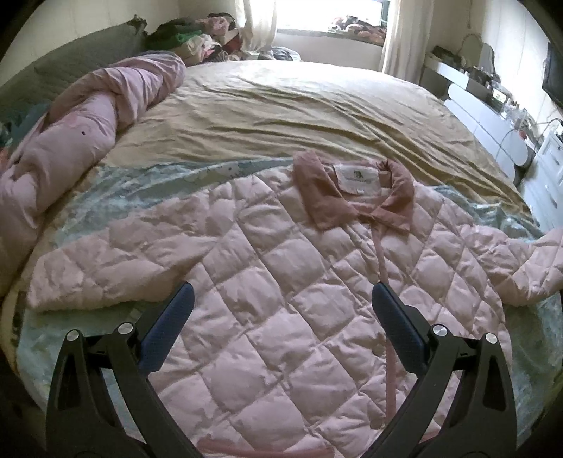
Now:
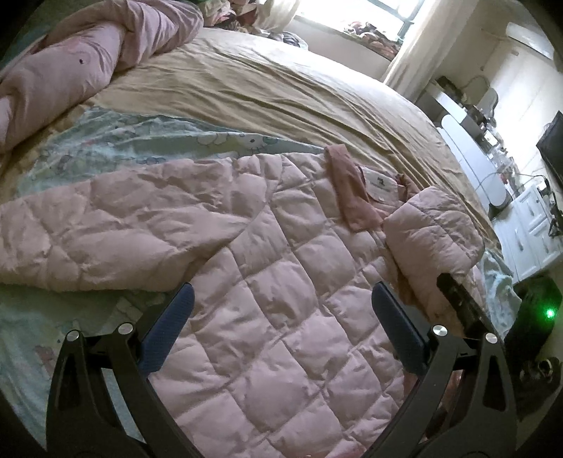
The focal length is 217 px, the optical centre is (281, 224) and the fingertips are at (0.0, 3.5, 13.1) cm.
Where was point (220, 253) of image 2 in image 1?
[195, 267]
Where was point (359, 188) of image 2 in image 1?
[328, 187]
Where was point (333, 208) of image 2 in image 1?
[300, 212]
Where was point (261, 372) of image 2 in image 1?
[225, 360]
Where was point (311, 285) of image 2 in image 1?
[277, 286]
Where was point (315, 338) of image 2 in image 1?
[274, 333]
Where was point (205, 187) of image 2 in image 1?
[186, 219]
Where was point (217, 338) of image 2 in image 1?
[190, 330]
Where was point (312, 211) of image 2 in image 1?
[278, 220]
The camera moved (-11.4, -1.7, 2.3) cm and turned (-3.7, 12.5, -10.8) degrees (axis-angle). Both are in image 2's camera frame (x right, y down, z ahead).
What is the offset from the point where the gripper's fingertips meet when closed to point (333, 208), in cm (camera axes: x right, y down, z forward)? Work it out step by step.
Match in image 1: (300, 212)
Lens distortion: small
With the camera's turn undone = (300, 212) rotated by (3.7, -12.5, 10.8) degrees = (256, 197)
Parallax in x = 256 − 333 = -77 px
Pixels from centre = 256 − 281 = -25 px
Depth = (focal length × move right − pixels from centre × move ahead) / parallax = (217 × (-11.4) − (-25) × 2.3) / (-77) = (-2473.8 − (-57.5)) / (-77) = -2416.3 / (-77) = 31.4 cm
Right of the camera ≈ 7.7 cm
Down from the camera ≈ -2.4 cm
From the fingertips = (right, down, depth) − fingertips = (7.7, -2.4, 31.4) − (0.0, 3.5, 13.1) = (7.7, -5.9, 18.3) cm
Between the fingers? no
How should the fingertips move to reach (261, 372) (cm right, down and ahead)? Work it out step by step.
Match in image 1: (225, 360)
Lens distortion: too large to triangulate
Estimated depth ≈ 16.6 cm
Right of the camera ≈ -1.8 cm
Down from the camera ≈ 13.6 cm
From the fingertips = (right, down, depth) − fingertips = (-1.8, 13.6, 16.6) − (0.0, 3.5, 13.1) = (-1.8, 10.1, 3.5) cm
Between the fingers? no
